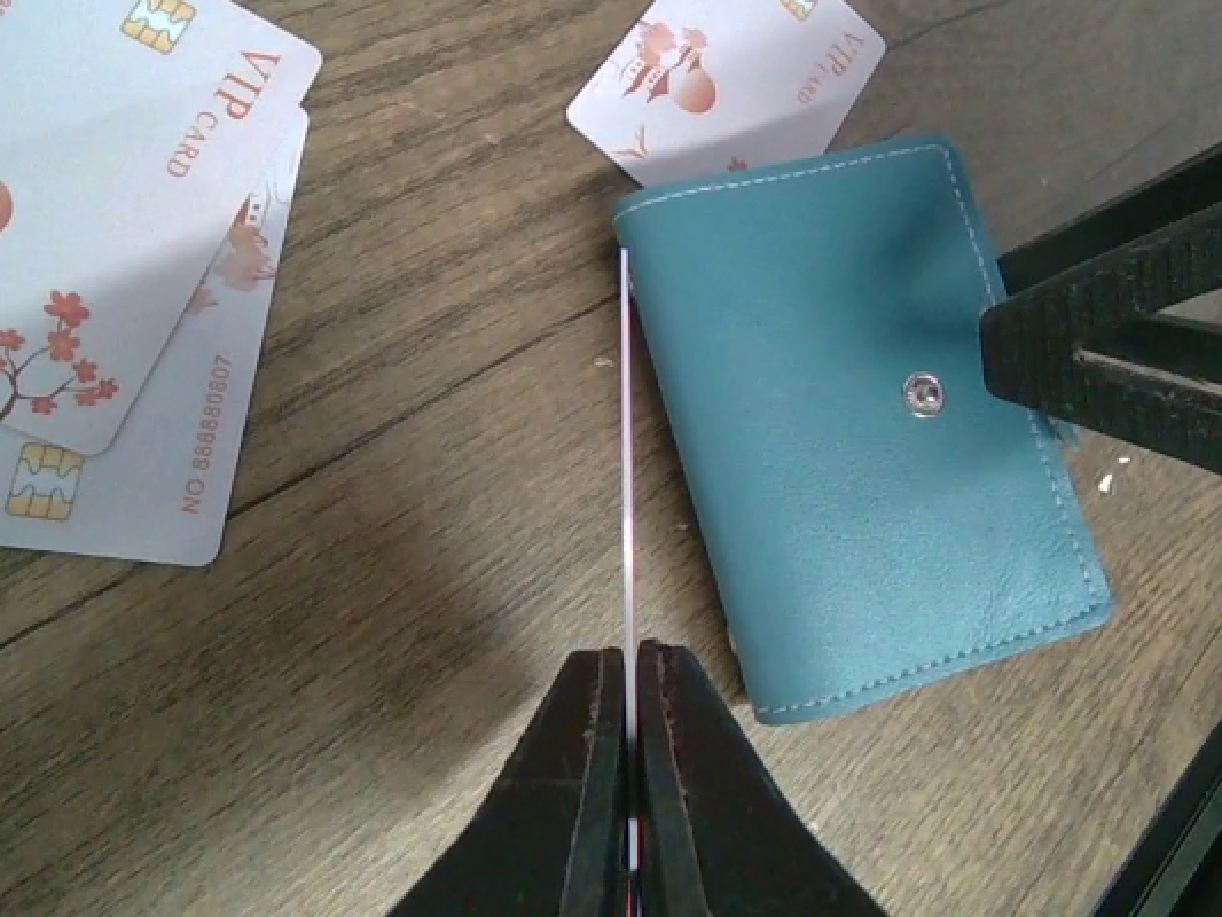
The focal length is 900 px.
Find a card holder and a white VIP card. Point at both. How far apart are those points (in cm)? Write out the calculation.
Card holder: pixel (899, 539), depth: about 17.1 cm
White VIP card: pixel (90, 113), depth: about 15.3 cm
Difference across the image: about 16.3 cm
Depth difference = 17.1 - 15.3 = 1.8 cm
Distance = sqrt(difference across the image^2 + depth difference^2) = sqrt(16.3^2 + 1.8^2) = 16.4 cm
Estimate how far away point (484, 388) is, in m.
0.172
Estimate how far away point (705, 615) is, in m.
0.180
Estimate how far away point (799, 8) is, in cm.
22.8
